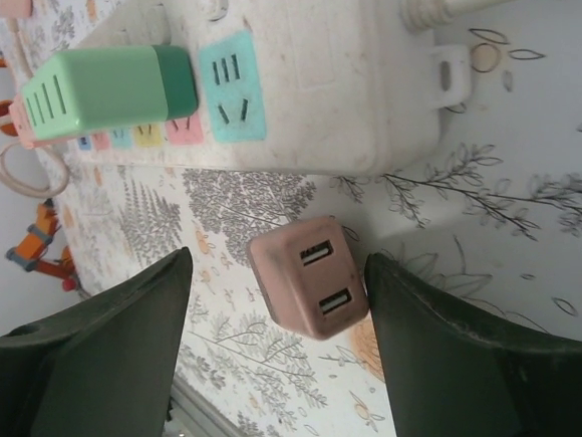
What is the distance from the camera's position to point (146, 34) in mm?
167

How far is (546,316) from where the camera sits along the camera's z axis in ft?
0.360

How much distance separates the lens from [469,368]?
6.9 centimetres

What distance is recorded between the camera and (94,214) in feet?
1.534

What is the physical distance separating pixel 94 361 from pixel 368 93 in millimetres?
82

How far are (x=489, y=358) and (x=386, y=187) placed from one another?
8.1cm

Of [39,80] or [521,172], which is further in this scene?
[39,80]

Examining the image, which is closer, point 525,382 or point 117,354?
point 525,382

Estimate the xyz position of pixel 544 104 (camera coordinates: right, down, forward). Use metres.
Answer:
(0.060, -0.027, 0.094)

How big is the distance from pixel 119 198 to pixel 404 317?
33.2 centimetres

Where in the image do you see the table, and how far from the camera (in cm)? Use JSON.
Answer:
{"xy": [522, 222], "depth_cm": 10.6}

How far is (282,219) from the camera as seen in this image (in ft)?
0.613

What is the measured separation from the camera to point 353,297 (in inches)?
5.50

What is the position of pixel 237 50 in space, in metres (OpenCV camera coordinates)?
(-0.017, -0.054, 0.124)

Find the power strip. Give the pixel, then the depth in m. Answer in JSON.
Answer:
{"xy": [311, 81], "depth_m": 0.105}

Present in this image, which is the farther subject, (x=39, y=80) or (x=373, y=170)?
(x=39, y=80)

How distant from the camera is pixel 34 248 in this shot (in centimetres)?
71.7

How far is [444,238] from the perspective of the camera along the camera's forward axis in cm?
12.6

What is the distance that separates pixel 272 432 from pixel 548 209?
0.796ft
